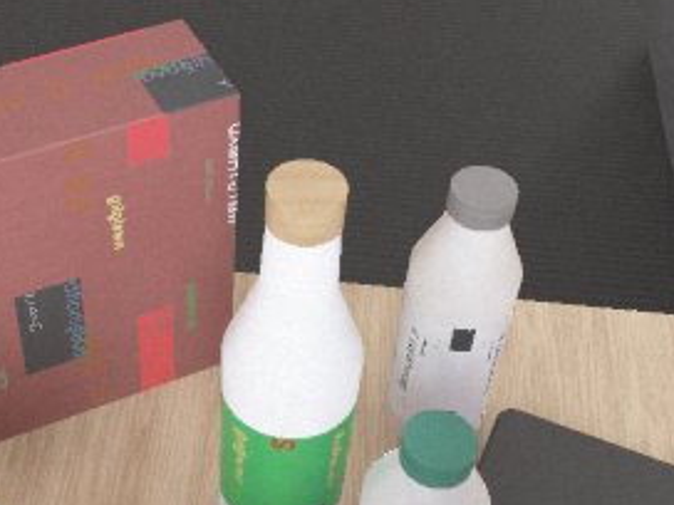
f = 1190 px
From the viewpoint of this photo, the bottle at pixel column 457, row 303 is 56.5 centimeters away.
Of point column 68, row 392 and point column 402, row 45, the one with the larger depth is point column 402, row 45.
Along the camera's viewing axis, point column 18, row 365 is 58.8 centimeters out.
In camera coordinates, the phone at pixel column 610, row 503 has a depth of 62.4 centimeters.
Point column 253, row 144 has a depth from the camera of 200.7 centimeters.
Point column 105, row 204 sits 54.5 centimeters from the camera.
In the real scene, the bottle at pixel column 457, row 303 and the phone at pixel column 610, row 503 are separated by 14.5 centimeters, point to point.
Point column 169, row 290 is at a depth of 60.9 centimeters.
